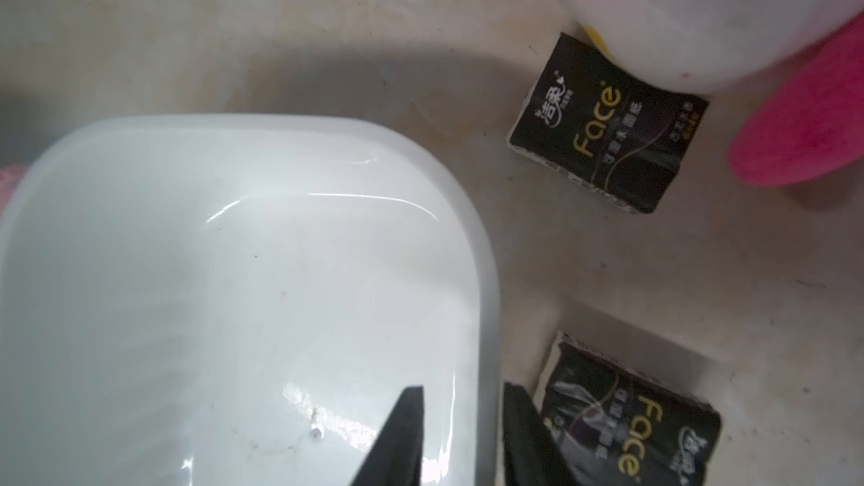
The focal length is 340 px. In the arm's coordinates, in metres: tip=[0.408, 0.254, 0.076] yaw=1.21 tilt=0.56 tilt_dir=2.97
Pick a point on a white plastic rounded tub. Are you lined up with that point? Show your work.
White plastic rounded tub: pixel (243, 272)
Where the gripper would land: (464, 348)
Offset right in the picture ~ -0.105 m
Offset up in the picture ~ 0.030 m
Picture right, in the arm's axes = (cos(yaw), sin(yaw)) = (cos(1.21), sin(1.21)) = (0.353, 0.936)
Picture up, in the arm's axes = (-sin(yaw), cos(yaw)) = (-0.936, 0.353)
Move = offset right * picture right + offset up * picture up = -0.105 * (0.353, 0.936) + 0.030 * (-0.936, 0.353) = (-0.065, -0.088) m
New position = tip + move = (0.408, 0.254) + (-0.065, -0.088) = (0.343, 0.166) m
Length of the move = sqrt((-0.065)**2 + (-0.088)**2) = 0.109 m
Lined up (within 0.02 m)? 0.109 >= 0.02, so no
